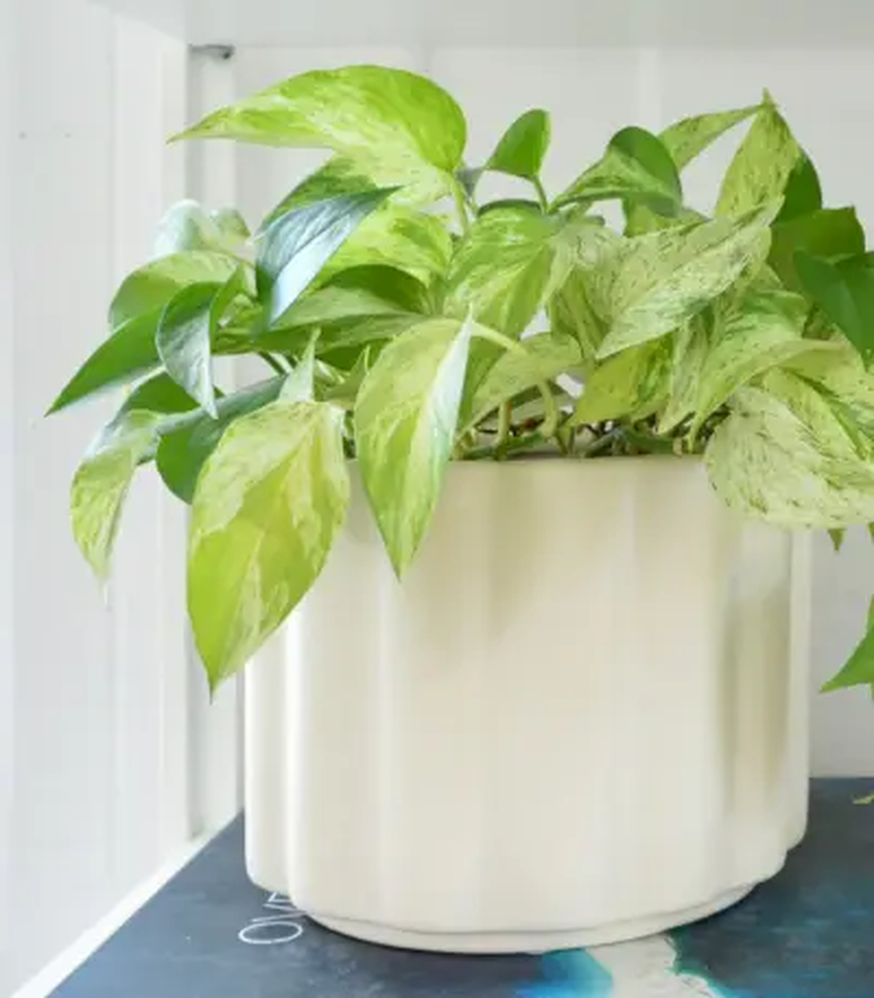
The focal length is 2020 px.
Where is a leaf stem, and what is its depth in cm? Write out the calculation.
Location: (540, 383)
Endpoints: (486, 326), (558, 424)
Size in the image = √((558 - 486)² + (424 - 326)²) = 122 px
Physical size ≈ 4.4 cm
Depth = focal length · physical size / size in the image = 2020 · 4.4 / 122 = 72.9 cm
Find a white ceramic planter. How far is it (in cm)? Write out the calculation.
Location: (536, 717)
Endpoints: (247, 830), (807, 608)
Size in the image = √((807 - 247)² + (830 - 608)²) = 602 px
Physical size ≈ 21.9 cm
Depth = focal length · physical size / size in the image = 2020 · 21.9 / 602 = 73.5 cm
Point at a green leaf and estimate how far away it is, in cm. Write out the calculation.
Location: (355, 123)
Endpoints: (178, 136), (464, 136)
Size in the image = 464 - 178 = 286 px
Physical size ≈ 9.6 cm
Depth = focal length · physical size / size in the image = 2020 · 9.6 / 286 = 67.8 cm
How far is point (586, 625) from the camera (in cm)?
72.4
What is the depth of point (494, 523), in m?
0.715
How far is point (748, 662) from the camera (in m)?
0.770
